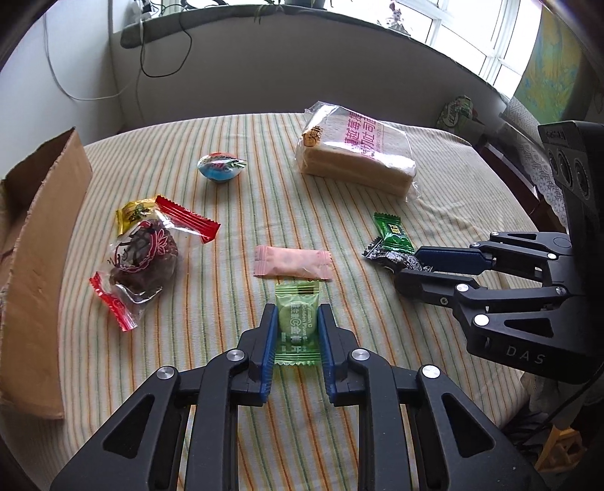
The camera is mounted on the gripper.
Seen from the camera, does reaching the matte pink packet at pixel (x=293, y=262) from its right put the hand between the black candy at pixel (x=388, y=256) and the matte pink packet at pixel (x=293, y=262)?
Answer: Yes.
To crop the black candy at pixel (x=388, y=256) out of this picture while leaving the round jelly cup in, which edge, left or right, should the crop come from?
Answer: Right.
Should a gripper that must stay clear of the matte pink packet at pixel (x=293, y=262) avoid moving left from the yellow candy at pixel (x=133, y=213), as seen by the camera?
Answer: No.
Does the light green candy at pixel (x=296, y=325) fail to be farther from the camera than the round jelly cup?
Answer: Yes.
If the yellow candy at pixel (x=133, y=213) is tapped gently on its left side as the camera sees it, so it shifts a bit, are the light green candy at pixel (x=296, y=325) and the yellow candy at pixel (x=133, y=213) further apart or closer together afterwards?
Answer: Closer together.
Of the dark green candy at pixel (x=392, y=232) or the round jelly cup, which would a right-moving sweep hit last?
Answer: The dark green candy.
